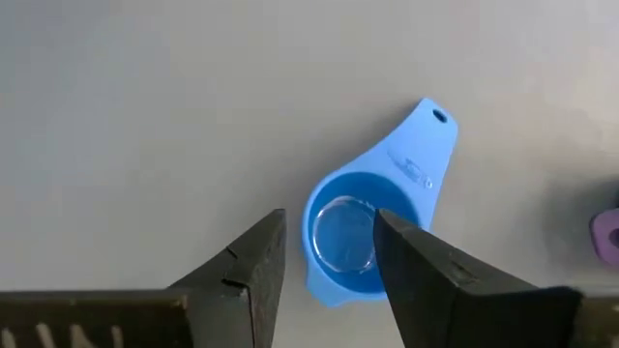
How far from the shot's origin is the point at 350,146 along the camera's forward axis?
18.7 cm

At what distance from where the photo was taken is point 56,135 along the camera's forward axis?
0.162 meters

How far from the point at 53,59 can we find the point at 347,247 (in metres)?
0.189

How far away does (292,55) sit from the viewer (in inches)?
7.60

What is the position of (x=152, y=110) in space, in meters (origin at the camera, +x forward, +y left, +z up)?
(0.173, 0.085, 0.036)

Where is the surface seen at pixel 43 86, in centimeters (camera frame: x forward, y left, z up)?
(16.6, 14.0, 4.8)

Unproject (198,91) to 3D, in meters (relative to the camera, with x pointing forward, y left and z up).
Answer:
(0.179, 0.061, 0.048)

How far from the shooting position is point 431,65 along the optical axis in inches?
8.20

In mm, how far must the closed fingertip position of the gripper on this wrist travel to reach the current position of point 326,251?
56

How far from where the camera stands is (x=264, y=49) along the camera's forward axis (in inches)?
7.51

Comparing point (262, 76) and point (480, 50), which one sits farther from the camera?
point (480, 50)

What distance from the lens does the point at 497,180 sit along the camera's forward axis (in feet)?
0.647

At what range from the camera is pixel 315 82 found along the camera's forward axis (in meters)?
0.191

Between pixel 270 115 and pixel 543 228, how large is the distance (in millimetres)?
183

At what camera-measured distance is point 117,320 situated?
0.112ft

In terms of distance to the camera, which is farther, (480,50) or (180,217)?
(480,50)

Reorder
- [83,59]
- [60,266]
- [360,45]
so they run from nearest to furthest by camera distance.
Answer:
[60,266] < [83,59] < [360,45]

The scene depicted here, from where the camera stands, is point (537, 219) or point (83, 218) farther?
point (537, 219)

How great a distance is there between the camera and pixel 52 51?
0.171 meters

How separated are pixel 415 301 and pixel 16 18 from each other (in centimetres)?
23.8

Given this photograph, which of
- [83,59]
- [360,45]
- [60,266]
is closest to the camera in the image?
[60,266]

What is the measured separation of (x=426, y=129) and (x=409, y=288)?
0.114 m

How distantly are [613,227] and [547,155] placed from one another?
2.69 inches

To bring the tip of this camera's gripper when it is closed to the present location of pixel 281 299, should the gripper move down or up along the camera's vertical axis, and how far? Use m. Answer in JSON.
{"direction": "down", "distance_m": 0.045}

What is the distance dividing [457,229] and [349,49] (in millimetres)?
130

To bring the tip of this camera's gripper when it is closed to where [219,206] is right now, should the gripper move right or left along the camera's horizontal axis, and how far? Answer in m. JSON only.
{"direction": "left", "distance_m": 0.057}

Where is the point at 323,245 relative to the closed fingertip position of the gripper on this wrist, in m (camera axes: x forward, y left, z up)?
(0.053, 0.001, -0.017)
